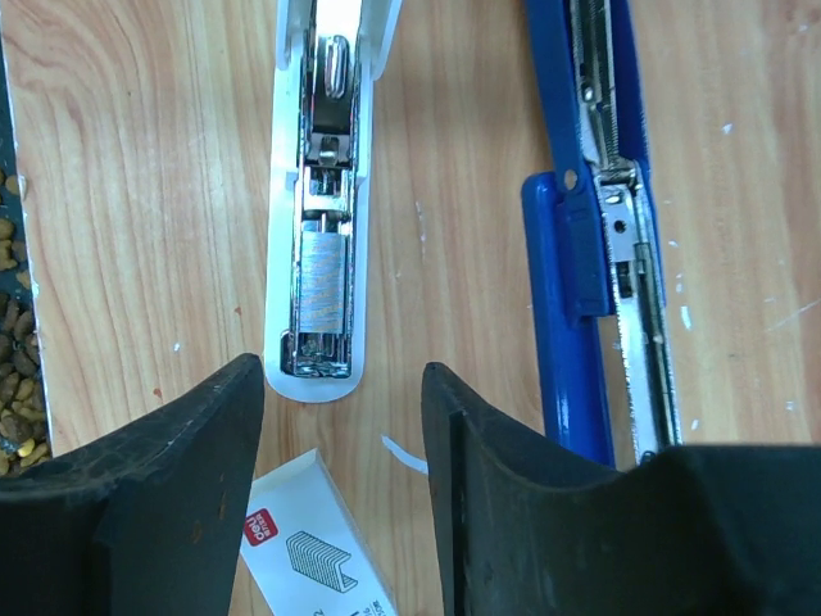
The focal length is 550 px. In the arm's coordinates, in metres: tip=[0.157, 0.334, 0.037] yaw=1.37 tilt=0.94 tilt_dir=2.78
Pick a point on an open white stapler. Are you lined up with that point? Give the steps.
Open white stapler: at (325, 193)
Going straight down, the gripper lands at: (340, 371)
Gap right in the picture ~ -0.004 m
Gap up in the picture ~ 0.046 m
Picture right, in the arm's axes = (cos(yaw), sin(yaw)) = (cos(1.37), sin(1.37)) = (0.199, 0.980)
Picture up, in the arm's axes = (-sin(yaw), cos(yaw)) = (-0.980, 0.199)
Move = gap right * picture right + gap up * picture up = -0.004 * (0.199, 0.980) + 0.046 * (-0.980, 0.199) = (-0.046, 0.005) m
Goal = tip + move = (0.157, 0.334) + (-0.046, 0.005) = (0.111, 0.339) m
Distance to move = sqrt((-0.046)**2 + 0.005**2) = 0.046 m
Lined up (within 0.02 m)? 0.046 >= 0.02, so no
